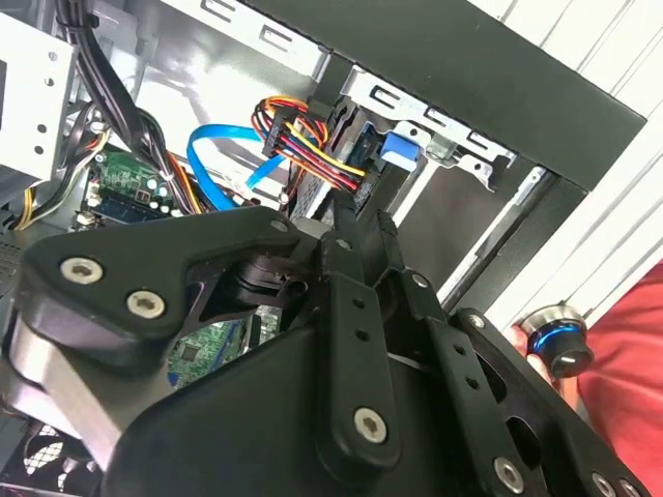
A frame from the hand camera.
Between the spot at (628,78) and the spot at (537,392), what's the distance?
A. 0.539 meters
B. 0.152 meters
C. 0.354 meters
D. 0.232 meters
C. 0.354 meters
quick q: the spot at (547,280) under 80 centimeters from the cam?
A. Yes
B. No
A. Yes
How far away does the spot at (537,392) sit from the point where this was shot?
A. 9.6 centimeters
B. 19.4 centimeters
A. 9.6 centimeters
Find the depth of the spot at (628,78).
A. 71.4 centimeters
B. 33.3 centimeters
B. 33.3 centimeters
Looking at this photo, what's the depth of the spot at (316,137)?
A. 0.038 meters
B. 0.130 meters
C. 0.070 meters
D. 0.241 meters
D. 0.241 meters
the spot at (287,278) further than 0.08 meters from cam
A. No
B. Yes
B. Yes
